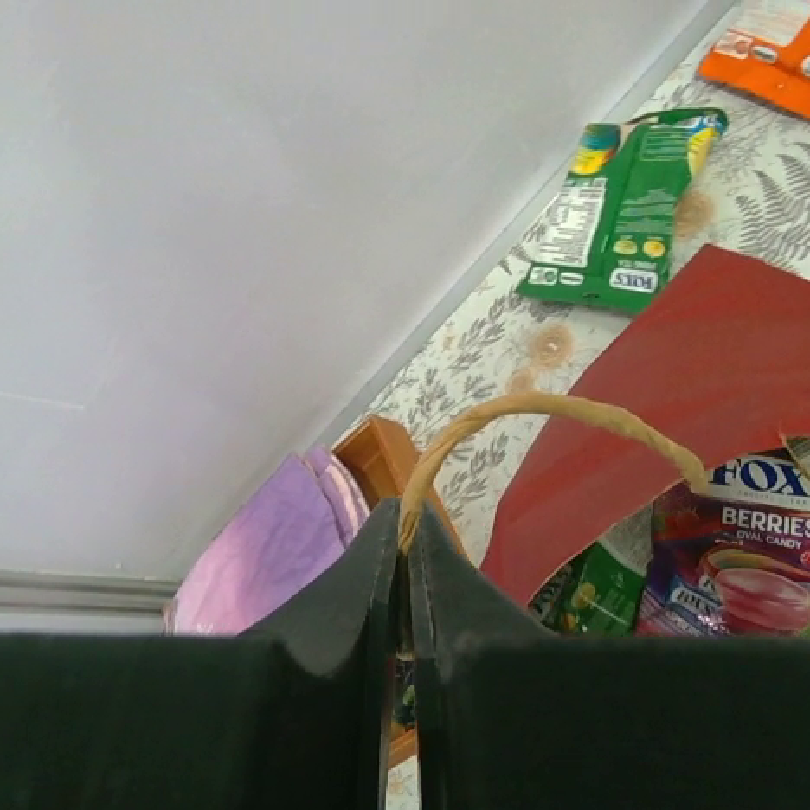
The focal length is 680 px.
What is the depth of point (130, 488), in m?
0.661
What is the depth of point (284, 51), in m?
0.450
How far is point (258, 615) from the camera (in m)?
0.584
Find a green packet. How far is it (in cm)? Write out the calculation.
Position in the image: (606, 246)
Opposite edges: (585, 303), (657, 113)
Size in pixels = √((657 − 585)² + (303 − 113)²) = 203 px
True size ≈ 15.9 cm
Depth = focal length × true size / size in pixels = 680 × 15.9 / 203 = 53.3 cm
